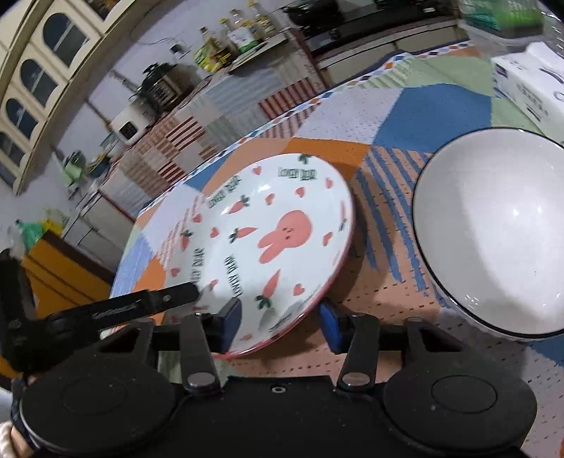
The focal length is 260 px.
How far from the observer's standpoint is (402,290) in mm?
154

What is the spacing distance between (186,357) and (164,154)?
132.1 cm

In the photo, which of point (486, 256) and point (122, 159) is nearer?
point (486, 256)

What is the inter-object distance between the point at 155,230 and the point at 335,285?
35.3cm

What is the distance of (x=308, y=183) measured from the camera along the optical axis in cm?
23.3

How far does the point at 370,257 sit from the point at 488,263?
8.5 cm

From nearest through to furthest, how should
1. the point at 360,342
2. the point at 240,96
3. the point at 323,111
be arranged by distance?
the point at 360,342 → the point at 323,111 → the point at 240,96

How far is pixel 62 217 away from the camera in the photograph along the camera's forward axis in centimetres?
175.9

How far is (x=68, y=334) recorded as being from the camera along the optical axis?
0.13 m

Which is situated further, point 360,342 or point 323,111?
point 323,111

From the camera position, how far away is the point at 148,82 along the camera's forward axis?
106.2cm

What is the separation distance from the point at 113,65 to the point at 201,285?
165.6 centimetres

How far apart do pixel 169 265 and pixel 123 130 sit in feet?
4.46

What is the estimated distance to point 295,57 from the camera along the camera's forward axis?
0.84 m

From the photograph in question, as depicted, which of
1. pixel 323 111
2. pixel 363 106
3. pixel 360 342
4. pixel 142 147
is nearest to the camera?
pixel 360 342

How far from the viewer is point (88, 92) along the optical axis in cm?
115.1

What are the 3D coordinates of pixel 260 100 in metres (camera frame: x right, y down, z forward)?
(-0.073, -0.610, 0.994)

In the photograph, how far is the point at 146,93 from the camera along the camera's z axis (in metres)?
1.12

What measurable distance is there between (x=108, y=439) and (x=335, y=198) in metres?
0.20

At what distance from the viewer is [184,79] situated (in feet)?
3.87

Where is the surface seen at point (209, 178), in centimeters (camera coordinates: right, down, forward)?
(-11.0, -10.7, 40.5)

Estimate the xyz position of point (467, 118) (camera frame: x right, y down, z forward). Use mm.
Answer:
(185, -123, 184)

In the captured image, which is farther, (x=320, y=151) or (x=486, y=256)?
(x=320, y=151)
